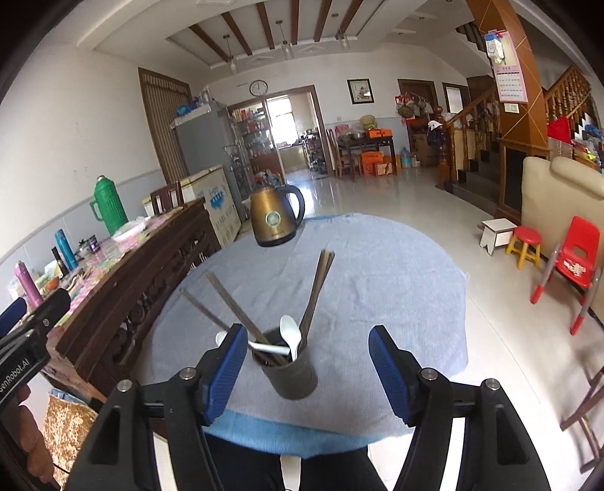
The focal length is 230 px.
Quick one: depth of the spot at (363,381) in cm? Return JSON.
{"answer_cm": 32}
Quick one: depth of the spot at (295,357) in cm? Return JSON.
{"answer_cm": 31}
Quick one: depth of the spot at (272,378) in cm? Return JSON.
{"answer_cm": 29}
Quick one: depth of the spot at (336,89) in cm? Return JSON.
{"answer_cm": 363}
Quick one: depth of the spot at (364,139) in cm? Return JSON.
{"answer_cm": 359}
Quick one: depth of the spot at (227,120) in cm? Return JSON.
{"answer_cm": 287}
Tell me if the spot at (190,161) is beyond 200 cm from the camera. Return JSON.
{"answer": true}
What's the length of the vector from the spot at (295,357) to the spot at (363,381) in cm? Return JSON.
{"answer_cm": 12}
